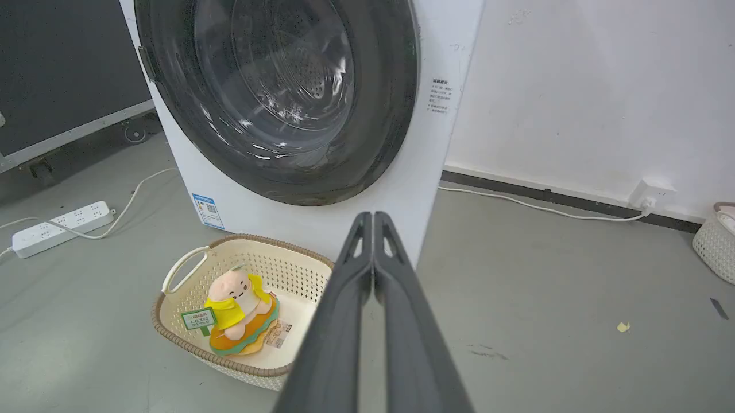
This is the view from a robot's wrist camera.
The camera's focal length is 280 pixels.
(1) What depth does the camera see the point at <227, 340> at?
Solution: ~50.7cm
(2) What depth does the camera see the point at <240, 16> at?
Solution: ~46.3cm
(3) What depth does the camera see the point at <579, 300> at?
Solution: ~69.0cm
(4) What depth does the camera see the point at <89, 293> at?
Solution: ~64.0cm
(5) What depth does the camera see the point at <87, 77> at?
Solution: ~93.9cm
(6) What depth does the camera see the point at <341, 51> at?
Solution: ~43.2cm
